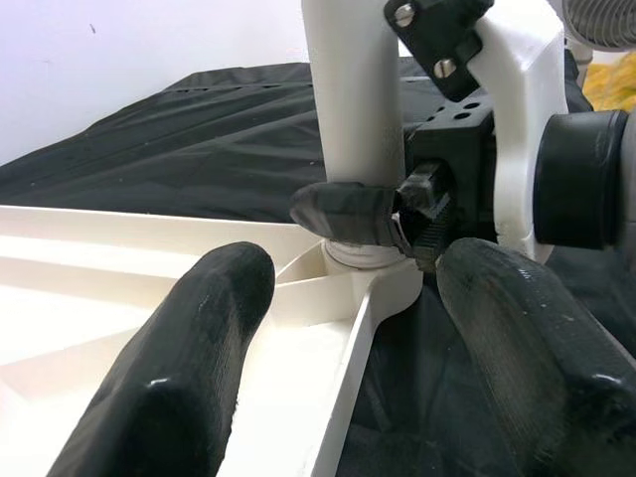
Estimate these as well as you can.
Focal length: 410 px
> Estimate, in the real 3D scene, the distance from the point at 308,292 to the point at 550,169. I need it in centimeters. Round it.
~11 cm
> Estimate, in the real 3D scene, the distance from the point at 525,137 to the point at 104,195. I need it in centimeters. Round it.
~36 cm
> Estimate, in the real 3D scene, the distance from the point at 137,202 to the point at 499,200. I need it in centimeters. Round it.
~31 cm
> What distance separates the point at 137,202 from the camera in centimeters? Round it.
~35 cm
